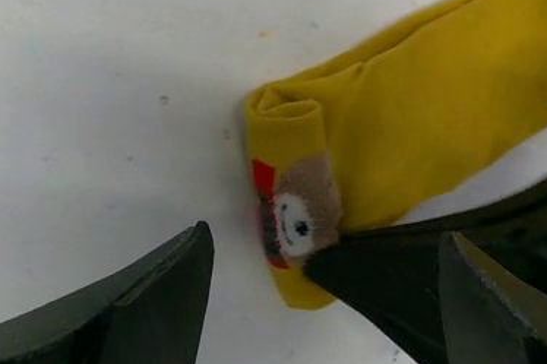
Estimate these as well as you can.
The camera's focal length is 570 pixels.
Q1. Does the mustard-yellow fabric sock appear on the right-hand side relative to the gripper? Return a boolean.
A1. true

Q2. How far forward of the tool tip is the mustard-yellow fabric sock, along the tool axis?
A2. Approx. 88 millimeters.

